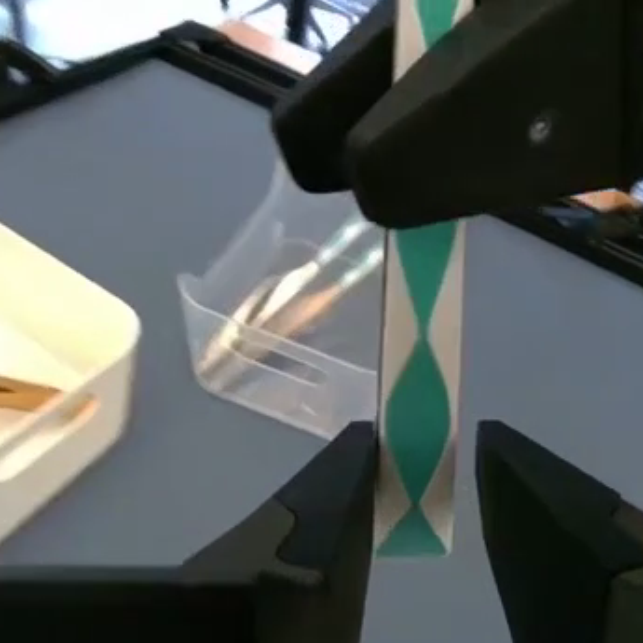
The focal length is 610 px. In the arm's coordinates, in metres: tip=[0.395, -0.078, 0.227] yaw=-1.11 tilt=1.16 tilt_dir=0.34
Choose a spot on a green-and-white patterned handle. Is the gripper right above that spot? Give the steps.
Green-and-white patterned handle: at (416, 371)
Spot straight below the gripper: (422, 445)
Gap right in the image ≈ -0.007 m
Gap up in the image ≈ 0.001 m
Image right, in the arm's axes = (cos(yaw), sin(yaw)) = (cos(-1.11), sin(-1.11)) = (0.445, -0.896)
Image up, in the arm's axes = (-sin(yaw), cos(yaw)) = (0.896, 0.445)
Move = gap right × image right + gap up × image up = -0.007 × (0.445, -0.896) + 0.001 × (0.896, 0.445) = (-0.002, 0.007) m
Target = tip + move = (0.395, -0.078) + (-0.002, 0.007) = (0.393, -0.071) m
Length of the move = √((-0.002)² + 0.007²) = 0.007 m
Lined up (within 0.02 m)? 0.007 < 0.02, so yes
